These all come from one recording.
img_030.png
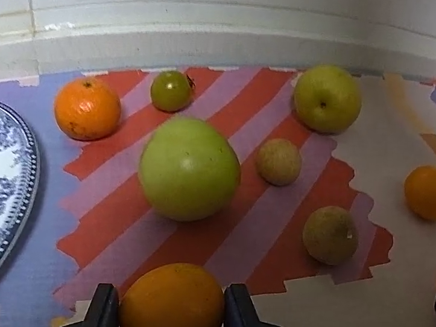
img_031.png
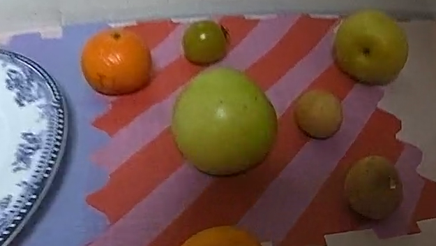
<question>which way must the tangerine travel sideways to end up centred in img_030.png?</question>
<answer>Right.</answer>
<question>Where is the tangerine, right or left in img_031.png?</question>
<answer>Left.</answer>
